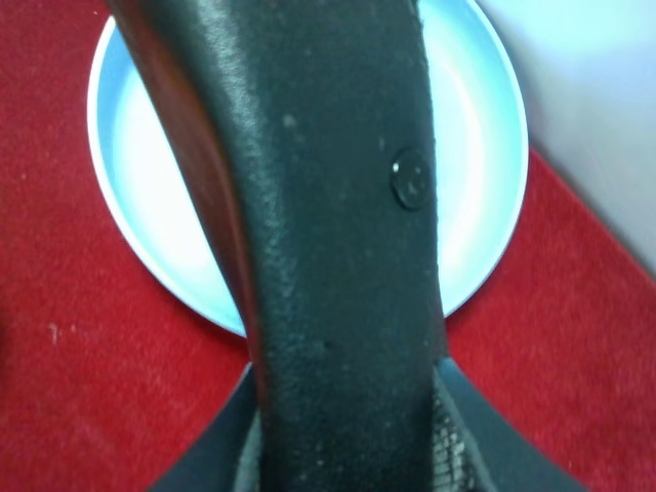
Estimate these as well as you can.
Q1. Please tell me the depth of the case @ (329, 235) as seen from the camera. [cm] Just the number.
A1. 8.6

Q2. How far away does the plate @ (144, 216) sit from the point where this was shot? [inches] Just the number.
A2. 10.8

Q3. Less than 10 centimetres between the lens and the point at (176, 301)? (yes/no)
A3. no

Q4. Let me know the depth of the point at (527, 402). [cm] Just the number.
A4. 33.5

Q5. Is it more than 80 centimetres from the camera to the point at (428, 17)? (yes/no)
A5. no

